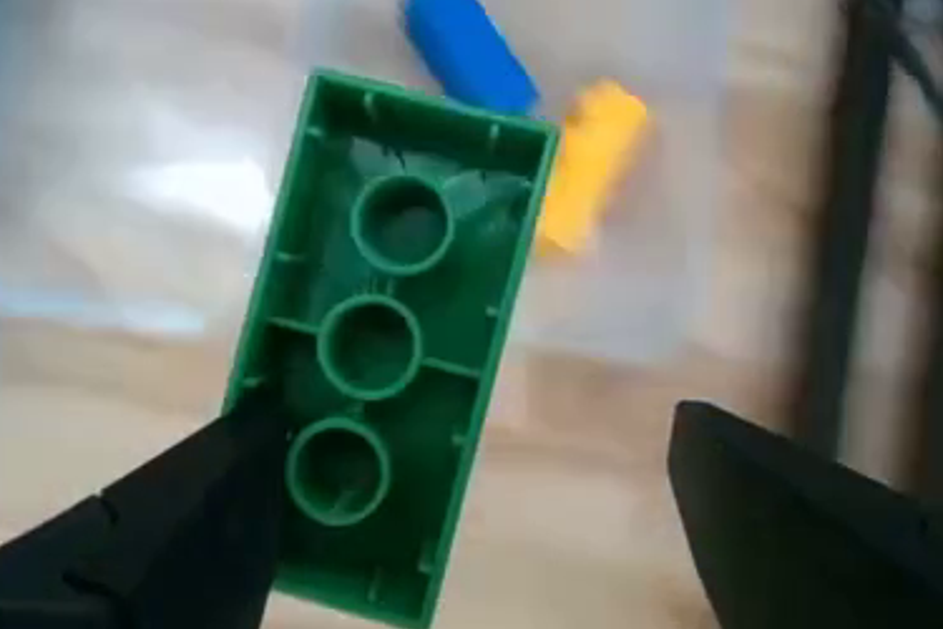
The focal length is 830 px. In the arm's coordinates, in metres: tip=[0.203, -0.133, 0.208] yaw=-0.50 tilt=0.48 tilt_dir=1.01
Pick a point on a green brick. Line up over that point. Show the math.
Green brick: at (413, 265)
Spot straight below the gripper: (489, 430)
Offset right in the image: about -0.010 m
Offset up in the image: about 0.021 m
Image right, in the arm's axes = (cos(yaw), sin(yaw)) = (cos(-0.50), sin(-0.50)) = (0.878, -0.479)
Image up, in the arm's axes = (-sin(yaw), cos(yaw)) = (0.479, 0.878)
Move = offset right * image right + offset up * image up = -0.010 * (0.878, -0.479) + 0.021 * (0.479, 0.878) = (0.001, 0.023) m
New position = tip + move = (0.203, -0.133) + (0.001, 0.023) = (0.204, -0.110) m
Distance to move = sqrt(0.001^2 + 0.023^2) = 0.023 m
Lined up before the move (within 0.02 m)? 0.023 >= 0.02, so no
